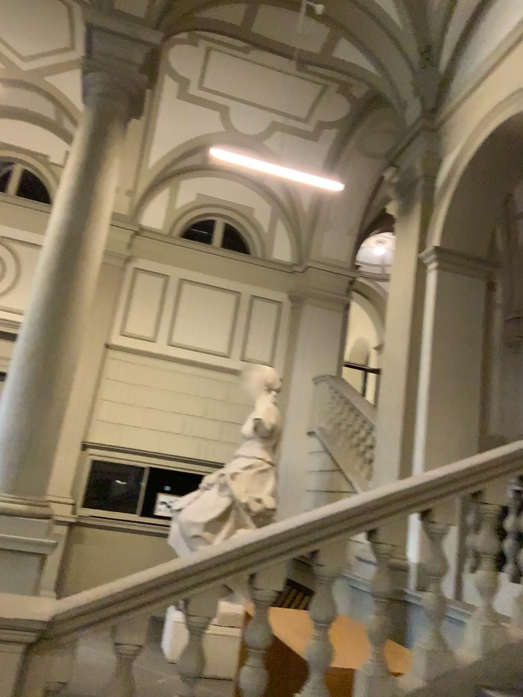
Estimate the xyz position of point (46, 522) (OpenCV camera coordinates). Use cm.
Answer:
(-166, 136, 448)

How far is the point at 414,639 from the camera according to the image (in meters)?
2.69

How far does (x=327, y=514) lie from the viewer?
2.59m

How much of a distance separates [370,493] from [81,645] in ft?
4.47

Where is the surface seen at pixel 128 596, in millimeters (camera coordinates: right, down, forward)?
(-533, 988, 2303)

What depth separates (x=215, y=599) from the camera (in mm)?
2436

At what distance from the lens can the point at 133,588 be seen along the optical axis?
231 centimetres

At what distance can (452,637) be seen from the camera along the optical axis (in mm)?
2676

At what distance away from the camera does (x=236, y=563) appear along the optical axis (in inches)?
96.6

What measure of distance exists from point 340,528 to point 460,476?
64 centimetres

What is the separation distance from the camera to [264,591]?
2.51 meters

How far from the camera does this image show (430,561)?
276cm

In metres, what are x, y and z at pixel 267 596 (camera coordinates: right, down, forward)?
(0.02, 1.09, 2.53)

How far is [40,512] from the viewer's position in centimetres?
448
